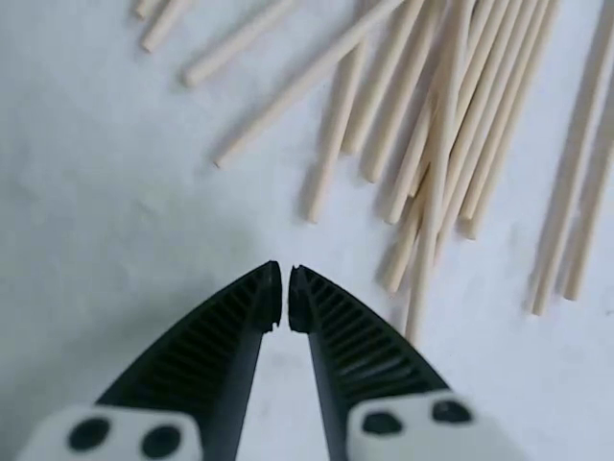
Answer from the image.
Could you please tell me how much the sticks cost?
I'm afraid the photo can't show what they cost.

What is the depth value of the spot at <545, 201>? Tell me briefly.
The distance between the lens and the spot at <545, 201> is 7.7 in.

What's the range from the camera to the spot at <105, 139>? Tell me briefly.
The estimated depth of the spot at <105, 139> from the camera is 5.4 in.

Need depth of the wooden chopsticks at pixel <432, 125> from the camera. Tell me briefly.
The wooden chopsticks at pixel <432, 125> sits 6.7 in from the camera.

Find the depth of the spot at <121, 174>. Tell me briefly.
The spot at <121, 174> has a depth from the camera of 5.5 in.

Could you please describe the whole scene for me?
Many thin, pale wooden sticks lie scattered on a light, whitish surface, mostly towards the top and right of the view. Several of them overlap in a loose pile. Two dark gripper fingers reach in from the bottom, with nothing held between them.

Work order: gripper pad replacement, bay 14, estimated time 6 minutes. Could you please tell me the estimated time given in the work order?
6 minutes

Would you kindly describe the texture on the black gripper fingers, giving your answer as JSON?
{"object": "gripper fingers", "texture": "ridged, with parallel lines"}

